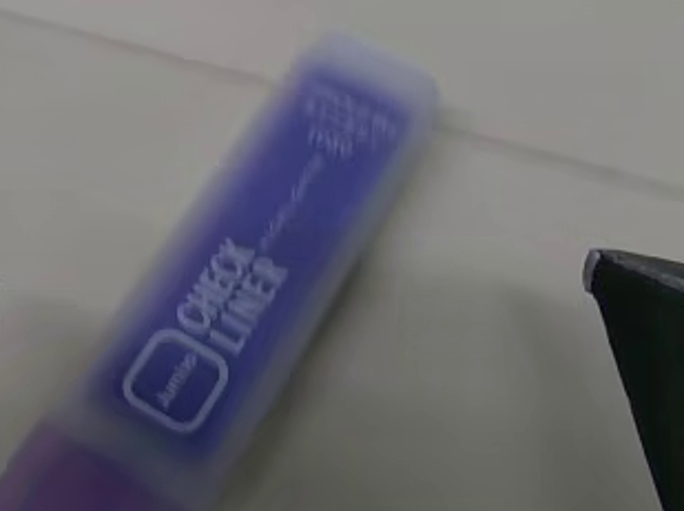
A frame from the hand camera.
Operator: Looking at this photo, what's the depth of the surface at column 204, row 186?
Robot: 15 centimeters
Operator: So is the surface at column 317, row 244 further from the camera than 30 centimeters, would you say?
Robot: no
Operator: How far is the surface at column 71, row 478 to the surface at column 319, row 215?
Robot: 6 centimeters
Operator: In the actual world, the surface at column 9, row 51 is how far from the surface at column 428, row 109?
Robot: 8 centimeters
